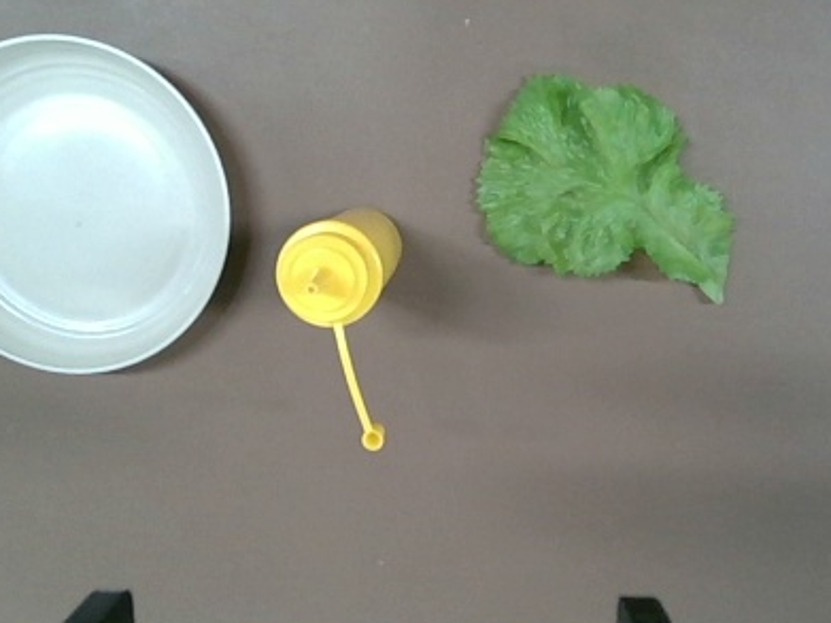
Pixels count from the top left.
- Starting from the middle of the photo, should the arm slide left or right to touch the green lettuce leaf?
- Right.
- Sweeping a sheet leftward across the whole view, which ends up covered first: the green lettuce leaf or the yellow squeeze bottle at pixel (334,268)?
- The green lettuce leaf.
